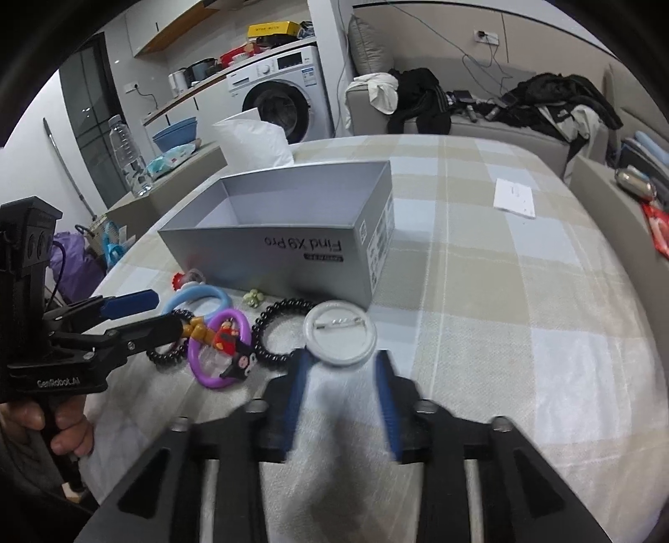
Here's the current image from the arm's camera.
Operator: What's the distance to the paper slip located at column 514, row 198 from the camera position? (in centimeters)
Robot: 23.2 centimeters
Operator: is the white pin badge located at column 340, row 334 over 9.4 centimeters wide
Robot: no
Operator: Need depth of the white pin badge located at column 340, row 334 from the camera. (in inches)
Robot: 5.9 inches
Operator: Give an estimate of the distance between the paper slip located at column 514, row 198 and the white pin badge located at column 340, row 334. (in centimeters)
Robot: 25.0 centimeters
